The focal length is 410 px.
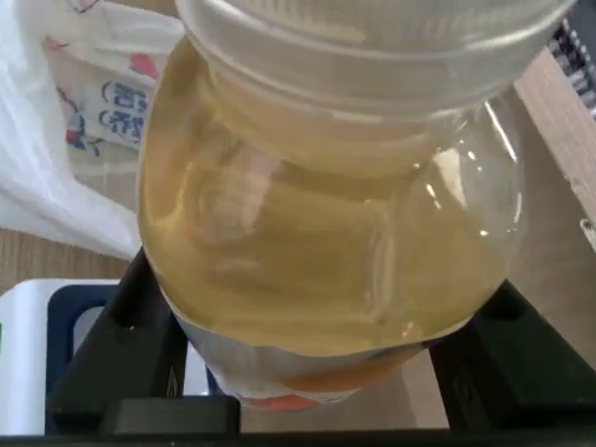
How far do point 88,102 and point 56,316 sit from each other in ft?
0.565

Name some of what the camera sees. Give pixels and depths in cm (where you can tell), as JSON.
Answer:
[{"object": "bag", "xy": [3, 137]}, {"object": "bottle", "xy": [332, 198]}, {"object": "scanner", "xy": [29, 380], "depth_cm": 16.4}]

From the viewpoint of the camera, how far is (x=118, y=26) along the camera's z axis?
1.038 ft

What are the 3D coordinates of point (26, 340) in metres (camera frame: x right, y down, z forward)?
(-0.121, 0.052, 0.169)

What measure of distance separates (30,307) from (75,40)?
0.216 meters

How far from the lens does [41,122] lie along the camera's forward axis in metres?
0.185

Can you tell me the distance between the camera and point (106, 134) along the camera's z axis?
282mm

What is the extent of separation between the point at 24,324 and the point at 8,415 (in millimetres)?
37

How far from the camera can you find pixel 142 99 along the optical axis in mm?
321

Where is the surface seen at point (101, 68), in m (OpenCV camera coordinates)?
(-0.154, -0.121, 0.302)

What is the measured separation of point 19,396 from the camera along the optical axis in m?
0.160

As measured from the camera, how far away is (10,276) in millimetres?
212

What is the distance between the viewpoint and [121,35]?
0.318 m

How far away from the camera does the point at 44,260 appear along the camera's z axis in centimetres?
22.7
